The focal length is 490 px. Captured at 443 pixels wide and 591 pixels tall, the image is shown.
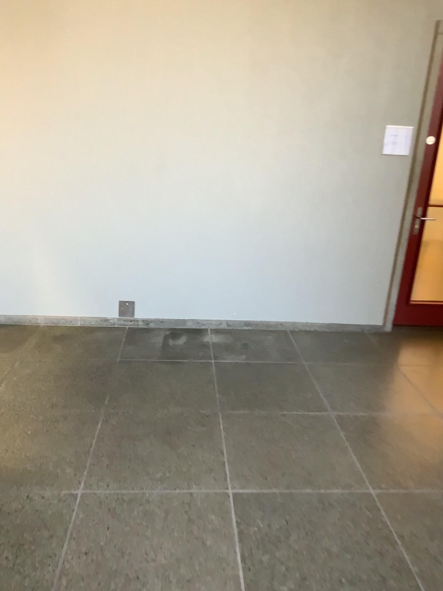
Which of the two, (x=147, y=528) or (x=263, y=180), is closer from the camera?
(x=147, y=528)

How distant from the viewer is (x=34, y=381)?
316 cm

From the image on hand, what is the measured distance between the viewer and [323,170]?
12.8 feet

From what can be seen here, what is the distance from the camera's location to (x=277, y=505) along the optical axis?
2.22 meters

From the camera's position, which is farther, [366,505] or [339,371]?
[339,371]

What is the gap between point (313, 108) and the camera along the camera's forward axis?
3734 millimetres

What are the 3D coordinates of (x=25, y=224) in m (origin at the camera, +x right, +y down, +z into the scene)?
(-1.53, -0.51, 3.84)

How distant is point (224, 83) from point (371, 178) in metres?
1.38

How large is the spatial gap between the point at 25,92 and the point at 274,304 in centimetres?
254

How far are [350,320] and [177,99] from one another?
2.34 meters

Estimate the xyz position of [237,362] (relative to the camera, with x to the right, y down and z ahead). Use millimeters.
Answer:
(125, 540, 3596)

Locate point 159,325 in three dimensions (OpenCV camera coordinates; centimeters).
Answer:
(-52, 31, 415)

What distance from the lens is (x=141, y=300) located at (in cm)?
411

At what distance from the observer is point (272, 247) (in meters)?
4.05

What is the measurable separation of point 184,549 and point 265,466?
653 millimetres

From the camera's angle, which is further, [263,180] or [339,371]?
[263,180]

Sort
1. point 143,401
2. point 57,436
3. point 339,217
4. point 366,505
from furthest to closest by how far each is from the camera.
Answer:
point 339,217 > point 143,401 > point 57,436 > point 366,505

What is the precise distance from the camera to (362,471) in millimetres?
2486

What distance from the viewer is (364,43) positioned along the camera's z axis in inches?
143

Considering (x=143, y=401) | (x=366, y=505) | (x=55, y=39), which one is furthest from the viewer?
(x=55, y=39)

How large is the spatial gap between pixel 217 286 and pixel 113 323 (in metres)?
0.93

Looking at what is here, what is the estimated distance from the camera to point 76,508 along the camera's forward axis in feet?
6.97

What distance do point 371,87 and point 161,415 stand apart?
2847 mm
